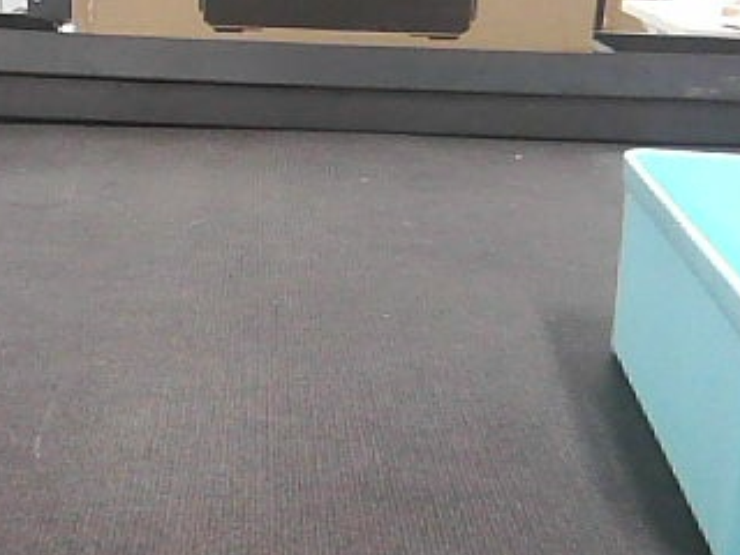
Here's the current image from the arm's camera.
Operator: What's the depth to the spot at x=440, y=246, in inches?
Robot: around 29.0 inches
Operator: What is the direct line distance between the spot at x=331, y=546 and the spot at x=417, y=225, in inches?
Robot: around 15.8 inches
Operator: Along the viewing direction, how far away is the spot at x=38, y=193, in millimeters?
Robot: around 792 millimeters
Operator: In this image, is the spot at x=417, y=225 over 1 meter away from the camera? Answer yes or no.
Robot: no
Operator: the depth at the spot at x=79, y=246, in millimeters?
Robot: around 689 millimeters
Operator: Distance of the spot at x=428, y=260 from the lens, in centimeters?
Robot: around 70.4 centimeters
